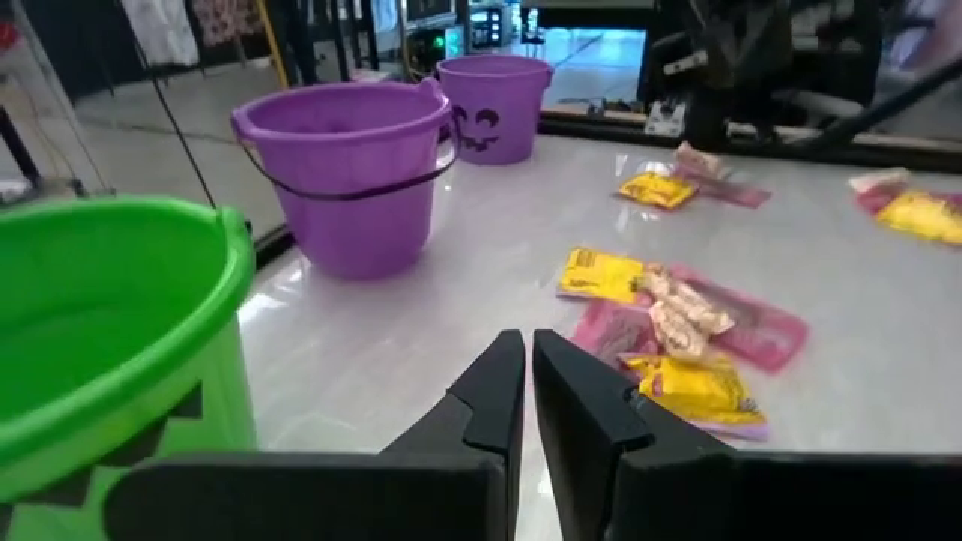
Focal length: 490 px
[request] Approach-axis distance from fingertips to the green bucket near (104, 331), please.
[reply] Roughly 13.0 centimetres
[request] In the left-right direction, how far is the green bucket near (104, 331) from the fingers?
[reply] 21.0 centimetres to the left
